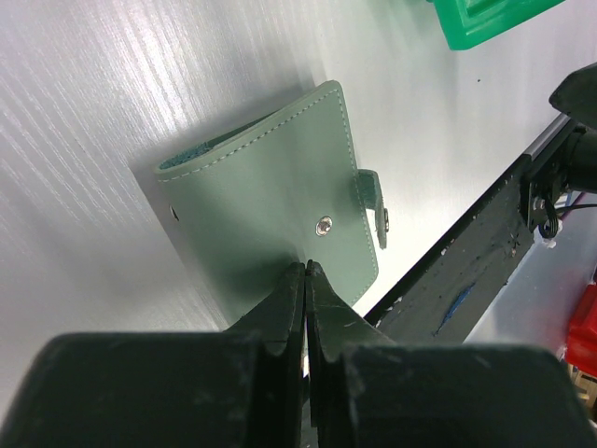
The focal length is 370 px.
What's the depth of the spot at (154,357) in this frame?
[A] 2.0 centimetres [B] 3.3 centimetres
[B]

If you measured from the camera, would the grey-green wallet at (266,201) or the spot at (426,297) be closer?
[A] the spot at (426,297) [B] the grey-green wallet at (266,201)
[B]

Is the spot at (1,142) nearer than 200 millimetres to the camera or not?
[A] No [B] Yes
[B]

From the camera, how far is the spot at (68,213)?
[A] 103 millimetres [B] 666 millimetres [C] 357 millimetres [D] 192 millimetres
[A]

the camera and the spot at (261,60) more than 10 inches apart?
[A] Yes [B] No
[B]

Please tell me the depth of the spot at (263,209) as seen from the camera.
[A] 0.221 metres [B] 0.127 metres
[B]

